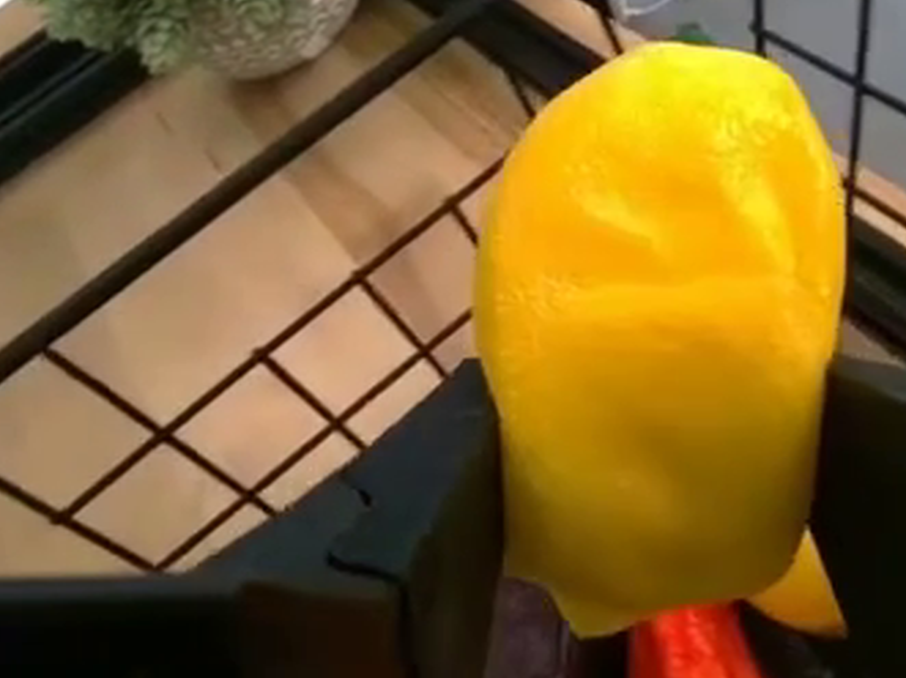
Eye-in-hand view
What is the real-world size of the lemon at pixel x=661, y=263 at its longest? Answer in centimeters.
6.2 cm.

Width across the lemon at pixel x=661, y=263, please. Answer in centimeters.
3.8 cm.

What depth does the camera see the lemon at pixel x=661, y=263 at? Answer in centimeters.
9.0 cm.

